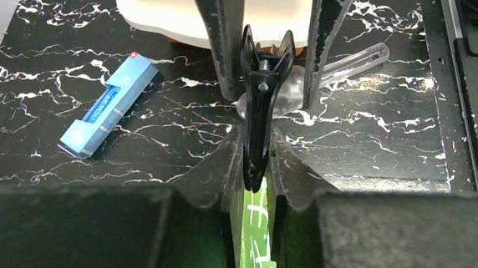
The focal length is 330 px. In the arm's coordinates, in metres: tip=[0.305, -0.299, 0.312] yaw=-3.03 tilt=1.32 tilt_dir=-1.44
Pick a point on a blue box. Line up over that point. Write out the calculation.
Blue box: pixel (84, 136)
Where the gripper would land: (255, 135)
Error right in the image ~ -0.261 m
Error up in the image ~ 0.090 m
Image right, in the arm's axes = (cos(yaw), sin(yaw)) = (cos(-3.03), sin(-3.03)) = (-0.994, -0.111)
Image up, in the arm's axes = (-sin(yaw), cos(yaw)) = (0.111, -0.994)
Move = error right * image right + error up * image up = -0.261 * (-0.994, -0.111) + 0.090 * (0.111, -0.994) = (0.269, -0.060) m
Target = tip + move = (0.305, -0.299) + (0.269, -0.060) = (0.574, -0.359) m
Distance to move = sqrt(0.269**2 + (-0.060)**2) = 0.276 m
Lined up before moving (within 0.02 m)? 0.276 >= 0.02, so no
